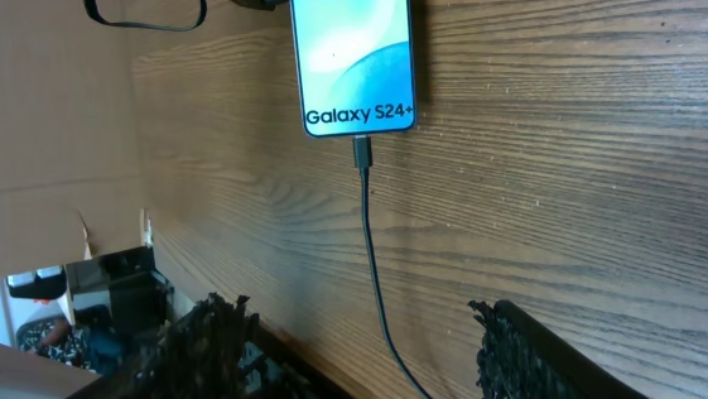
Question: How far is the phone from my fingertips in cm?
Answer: roughly 20.4 cm

